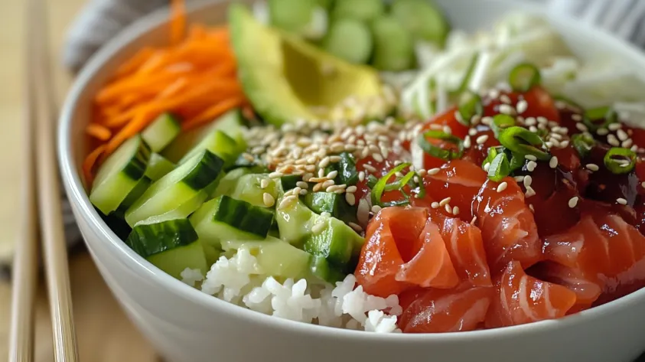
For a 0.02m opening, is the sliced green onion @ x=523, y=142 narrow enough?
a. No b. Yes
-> b
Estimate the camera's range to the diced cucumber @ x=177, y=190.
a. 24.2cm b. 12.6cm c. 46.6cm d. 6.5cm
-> a
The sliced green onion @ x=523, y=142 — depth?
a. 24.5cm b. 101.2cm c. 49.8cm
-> a
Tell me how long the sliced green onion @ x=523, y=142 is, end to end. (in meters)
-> 0.015m
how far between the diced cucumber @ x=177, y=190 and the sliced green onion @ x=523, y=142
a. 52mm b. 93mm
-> b
